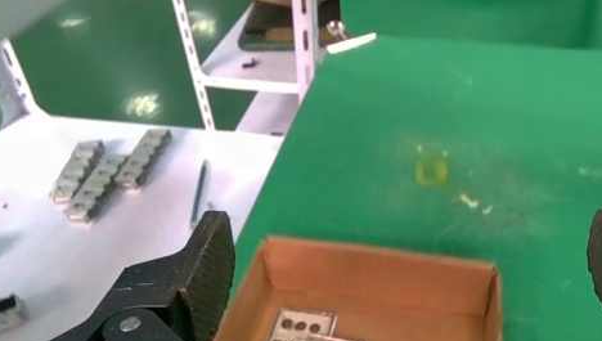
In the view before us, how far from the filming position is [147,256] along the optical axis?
657mm

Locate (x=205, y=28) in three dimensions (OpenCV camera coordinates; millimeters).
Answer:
(-417, -632, 2603)

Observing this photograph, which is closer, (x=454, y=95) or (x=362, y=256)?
(x=362, y=256)

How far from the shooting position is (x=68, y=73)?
2466 mm

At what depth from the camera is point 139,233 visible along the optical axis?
689mm

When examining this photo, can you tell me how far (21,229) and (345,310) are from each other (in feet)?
1.544

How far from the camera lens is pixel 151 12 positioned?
9.543 feet

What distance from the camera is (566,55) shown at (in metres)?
0.714

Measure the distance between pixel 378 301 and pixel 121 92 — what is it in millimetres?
2080

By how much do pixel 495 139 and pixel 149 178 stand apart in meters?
0.449

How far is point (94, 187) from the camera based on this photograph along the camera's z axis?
2.432 feet

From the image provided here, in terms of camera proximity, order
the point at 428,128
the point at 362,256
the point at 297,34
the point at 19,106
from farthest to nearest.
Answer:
1. the point at 19,106
2. the point at 297,34
3. the point at 428,128
4. the point at 362,256

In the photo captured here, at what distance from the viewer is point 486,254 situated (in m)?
0.459

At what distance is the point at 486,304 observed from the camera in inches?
15.79

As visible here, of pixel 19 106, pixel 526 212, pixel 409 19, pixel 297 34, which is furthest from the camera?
pixel 409 19

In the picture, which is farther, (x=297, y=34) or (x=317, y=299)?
(x=297, y=34)

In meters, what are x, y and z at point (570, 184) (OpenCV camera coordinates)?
(0.263, 0.013, 0.518)

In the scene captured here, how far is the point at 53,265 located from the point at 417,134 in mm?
433

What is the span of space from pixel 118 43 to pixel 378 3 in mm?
1701

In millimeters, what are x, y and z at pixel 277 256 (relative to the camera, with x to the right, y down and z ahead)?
(-17, 66, 433)

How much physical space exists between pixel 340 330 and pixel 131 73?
2198mm

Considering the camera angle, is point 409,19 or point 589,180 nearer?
point 589,180

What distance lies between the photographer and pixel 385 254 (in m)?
0.404
